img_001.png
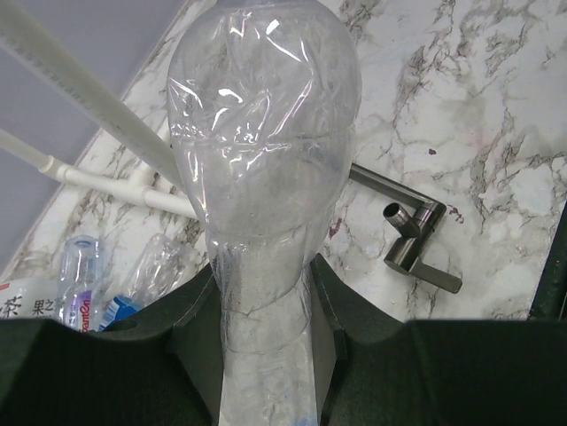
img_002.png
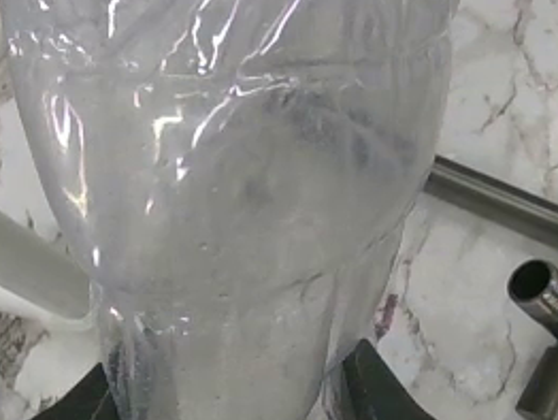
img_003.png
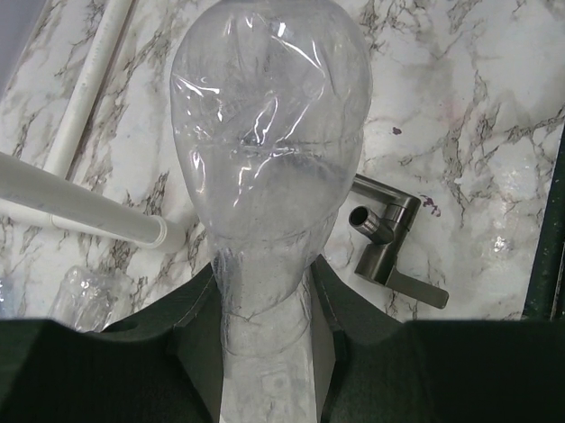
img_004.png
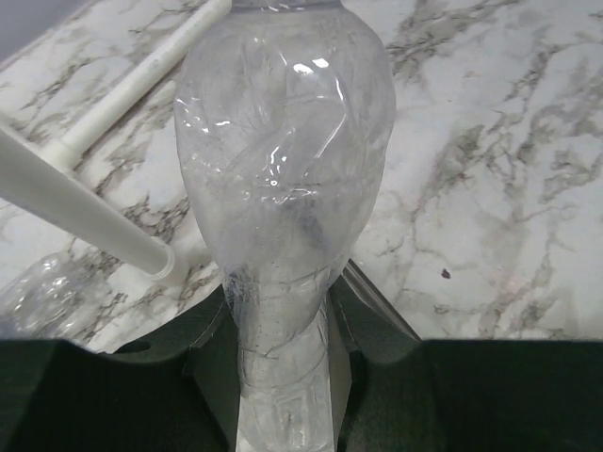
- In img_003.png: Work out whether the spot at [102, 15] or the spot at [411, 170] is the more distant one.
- My answer is the spot at [102, 15].
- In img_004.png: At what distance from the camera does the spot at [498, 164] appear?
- Roughly 37.5 cm from the viewpoint.
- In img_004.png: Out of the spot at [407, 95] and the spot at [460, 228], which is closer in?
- I'd say the spot at [460, 228].
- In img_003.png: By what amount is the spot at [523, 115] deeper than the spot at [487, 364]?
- The spot at [523, 115] is 29.2 cm farther back.
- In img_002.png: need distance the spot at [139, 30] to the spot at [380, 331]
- About 30.4 cm.
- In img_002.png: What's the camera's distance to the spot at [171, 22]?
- I'd say 8.8 cm.
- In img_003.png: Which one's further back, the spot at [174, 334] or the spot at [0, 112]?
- My answer is the spot at [0, 112].
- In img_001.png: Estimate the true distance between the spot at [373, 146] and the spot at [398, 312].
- Around 20.6 cm, point to point.
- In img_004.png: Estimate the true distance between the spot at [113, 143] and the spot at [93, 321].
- approx 19.8 cm
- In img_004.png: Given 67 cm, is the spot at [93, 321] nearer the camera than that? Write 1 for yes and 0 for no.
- 1
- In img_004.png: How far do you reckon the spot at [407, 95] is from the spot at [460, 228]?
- approx 16.2 cm
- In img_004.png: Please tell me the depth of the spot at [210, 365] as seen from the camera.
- That's 8.5 cm.
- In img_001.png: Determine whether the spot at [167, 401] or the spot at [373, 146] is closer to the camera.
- I'd say the spot at [167, 401].
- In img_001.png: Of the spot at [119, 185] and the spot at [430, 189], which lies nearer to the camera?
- It's the spot at [430, 189].
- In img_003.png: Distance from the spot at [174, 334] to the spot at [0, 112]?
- Somewhere around 62.7 cm.
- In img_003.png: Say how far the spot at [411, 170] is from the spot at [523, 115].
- That's roughly 11.2 cm.
